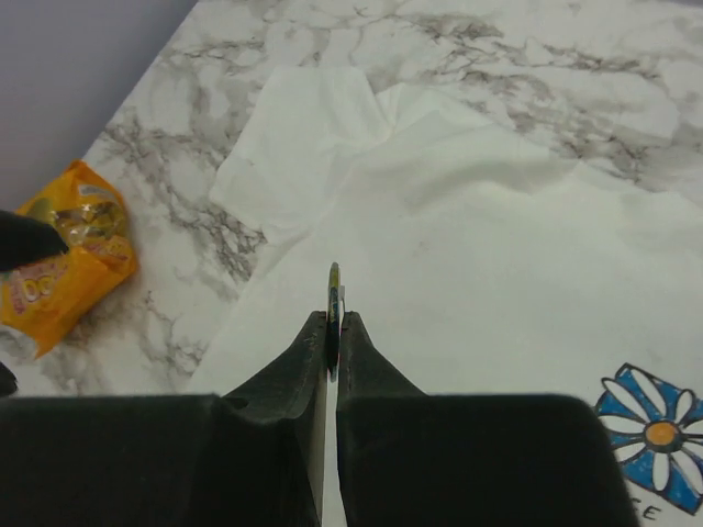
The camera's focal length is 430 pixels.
Of pixel (30, 141) and pixel (319, 306), the more remote from the camera is pixel (30, 141).
Between pixel (648, 21) and pixel (98, 242), the one closer to the camera is pixel (648, 21).
Of pixel (557, 78) and pixel (190, 175), the one nearer the lens is pixel (557, 78).
The depth of pixel (659, 348) is 29 cm.
Measured in 3D, the distance from pixel (98, 242) to pixel (190, 175) is 12 cm.
